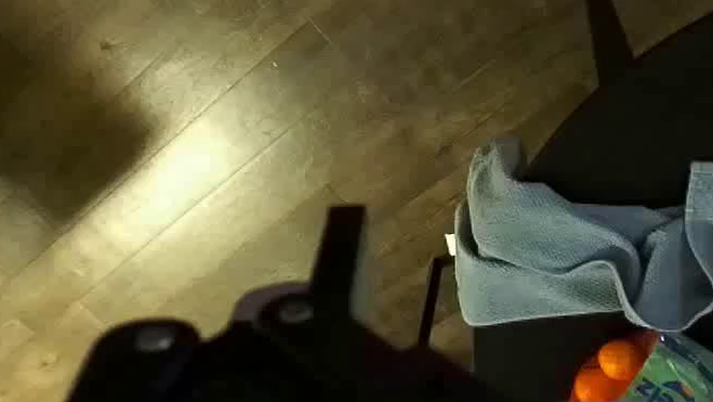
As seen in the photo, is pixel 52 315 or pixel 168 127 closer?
pixel 168 127

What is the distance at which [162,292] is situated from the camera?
224.0 centimetres

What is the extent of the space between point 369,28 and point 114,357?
164.0 cm

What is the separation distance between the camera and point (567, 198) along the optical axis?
940mm

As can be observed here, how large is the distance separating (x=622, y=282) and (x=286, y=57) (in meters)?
1.05

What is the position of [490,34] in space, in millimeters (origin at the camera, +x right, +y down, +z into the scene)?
(283, -352, 1640)

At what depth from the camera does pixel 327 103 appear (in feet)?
5.95

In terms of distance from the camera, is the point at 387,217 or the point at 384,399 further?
the point at 387,217

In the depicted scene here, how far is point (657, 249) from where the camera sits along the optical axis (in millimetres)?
897

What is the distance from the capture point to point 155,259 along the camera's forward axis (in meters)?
2.18

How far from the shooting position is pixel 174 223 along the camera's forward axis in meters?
2.11

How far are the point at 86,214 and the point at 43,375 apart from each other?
63.9cm

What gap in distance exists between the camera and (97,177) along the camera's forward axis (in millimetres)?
2079

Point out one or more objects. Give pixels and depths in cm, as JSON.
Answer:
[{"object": "round black table", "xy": [631, 131], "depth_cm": 86.7}, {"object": "blue-grey towel", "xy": [566, 250], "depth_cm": 95.9}]

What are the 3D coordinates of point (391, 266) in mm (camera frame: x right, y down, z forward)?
(90, 162, 2003)

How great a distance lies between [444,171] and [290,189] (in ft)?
1.26

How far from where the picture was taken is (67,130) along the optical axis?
202.2 cm

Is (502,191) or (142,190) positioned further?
(142,190)
